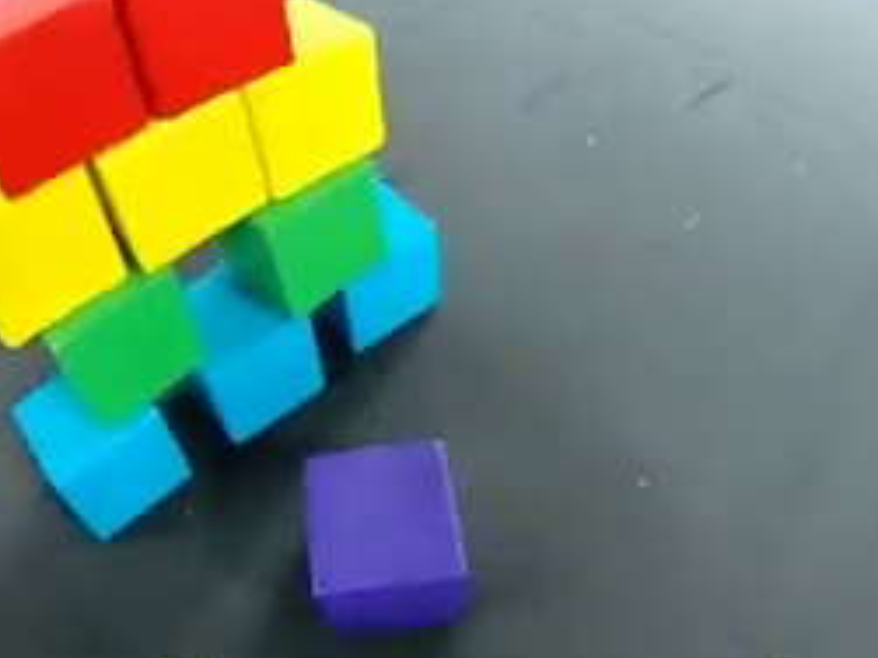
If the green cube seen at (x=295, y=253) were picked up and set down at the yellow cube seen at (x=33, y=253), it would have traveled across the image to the left.
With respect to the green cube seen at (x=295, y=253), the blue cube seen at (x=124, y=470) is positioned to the left in the frame.
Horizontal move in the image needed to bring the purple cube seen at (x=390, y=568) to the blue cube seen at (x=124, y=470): left.
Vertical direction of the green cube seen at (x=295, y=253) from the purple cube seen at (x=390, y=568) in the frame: up
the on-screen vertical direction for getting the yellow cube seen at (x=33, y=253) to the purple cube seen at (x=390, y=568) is down
